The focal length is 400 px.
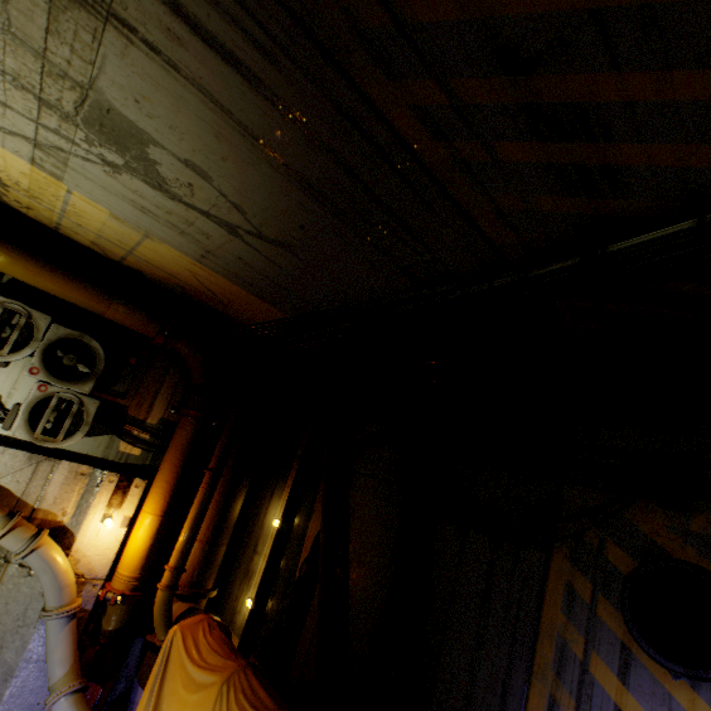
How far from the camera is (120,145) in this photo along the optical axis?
12.2 feet

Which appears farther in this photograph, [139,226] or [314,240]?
[139,226]

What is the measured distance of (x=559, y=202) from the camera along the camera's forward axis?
2.78 meters

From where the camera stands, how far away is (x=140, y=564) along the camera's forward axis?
629cm

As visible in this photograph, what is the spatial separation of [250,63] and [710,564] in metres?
4.92

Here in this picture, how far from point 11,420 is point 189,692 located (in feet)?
14.7

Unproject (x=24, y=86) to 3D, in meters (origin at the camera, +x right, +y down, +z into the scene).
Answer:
(-2.65, -2.14, 3.38)

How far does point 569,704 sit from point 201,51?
18.6 ft

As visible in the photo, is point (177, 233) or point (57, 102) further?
point (177, 233)

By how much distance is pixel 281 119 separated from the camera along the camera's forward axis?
9.41 ft

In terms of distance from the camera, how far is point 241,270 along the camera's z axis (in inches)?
214

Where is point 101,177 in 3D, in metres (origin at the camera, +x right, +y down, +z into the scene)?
(-2.63, -1.83, 4.31)

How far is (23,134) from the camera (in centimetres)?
403

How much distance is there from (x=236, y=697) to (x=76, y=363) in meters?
4.96

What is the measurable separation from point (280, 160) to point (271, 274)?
2108 millimetres

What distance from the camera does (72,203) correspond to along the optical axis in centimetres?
511

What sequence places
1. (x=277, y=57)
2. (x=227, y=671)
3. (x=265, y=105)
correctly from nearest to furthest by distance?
(x=277, y=57), (x=265, y=105), (x=227, y=671)

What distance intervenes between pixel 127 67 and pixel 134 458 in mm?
5950

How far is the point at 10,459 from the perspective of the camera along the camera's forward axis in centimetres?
567

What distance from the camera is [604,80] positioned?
2.02m

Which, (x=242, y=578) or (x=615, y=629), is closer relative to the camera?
(x=615, y=629)

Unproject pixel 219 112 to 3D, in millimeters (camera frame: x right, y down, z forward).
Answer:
(-967, -1727, 2992)

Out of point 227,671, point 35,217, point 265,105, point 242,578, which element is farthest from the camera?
point 242,578
